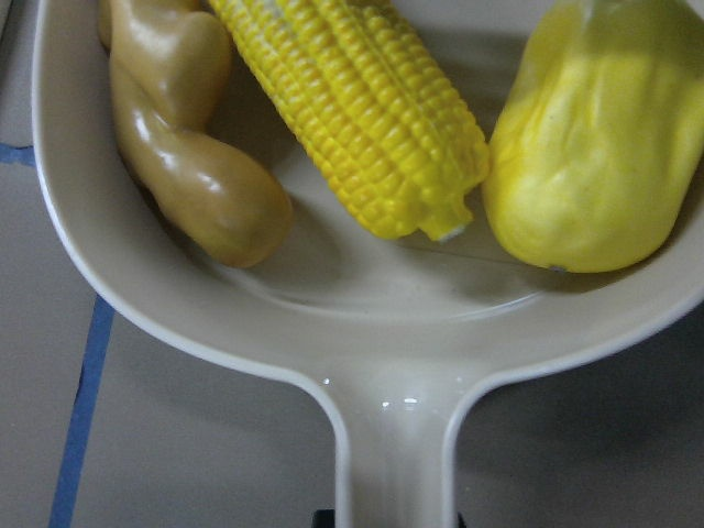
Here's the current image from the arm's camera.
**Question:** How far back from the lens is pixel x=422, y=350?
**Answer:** Pixel x=422, y=350 sits about 16.9 centimetres away.

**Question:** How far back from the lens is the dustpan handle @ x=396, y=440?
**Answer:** The dustpan handle @ x=396, y=440 sits about 14.3 centimetres away.

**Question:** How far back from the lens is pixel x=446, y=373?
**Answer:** Pixel x=446, y=373 sits about 15.4 centimetres away.

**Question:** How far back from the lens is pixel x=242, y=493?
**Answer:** Pixel x=242, y=493 sits about 20.2 centimetres away.

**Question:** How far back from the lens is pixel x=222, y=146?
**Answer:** Pixel x=222, y=146 sits about 17.9 centimetres away.

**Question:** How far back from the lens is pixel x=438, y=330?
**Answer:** Pixel x=438, y=330 sits about 18.2 centimetres away.

